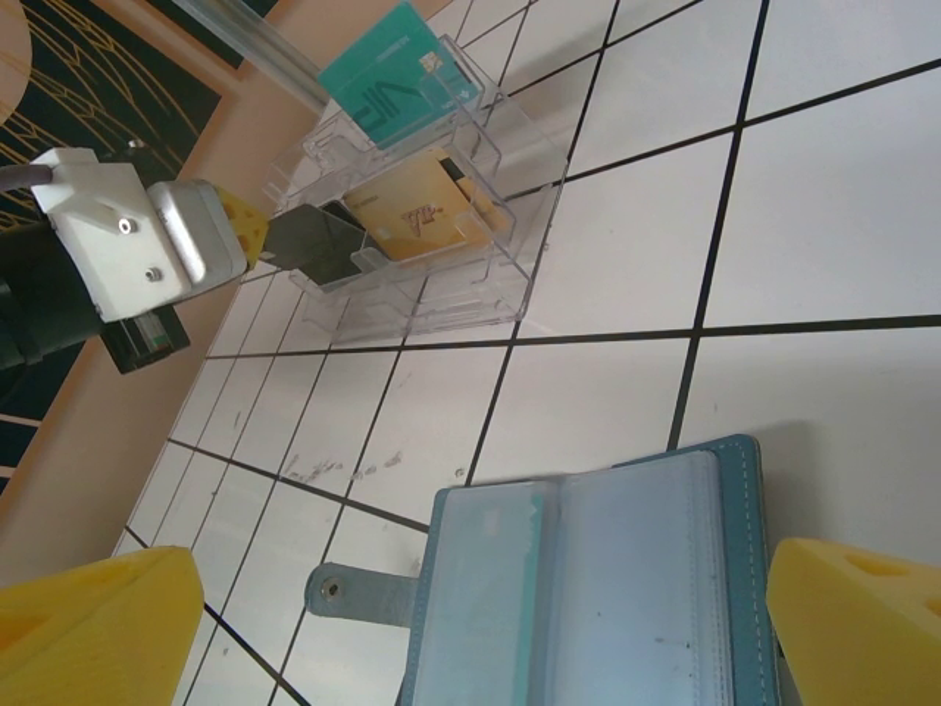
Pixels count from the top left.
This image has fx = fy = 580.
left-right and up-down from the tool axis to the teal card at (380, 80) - left by 5.0 centimetres, then up by 6.8 centimetres
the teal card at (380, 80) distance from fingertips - 27.9 centimetres
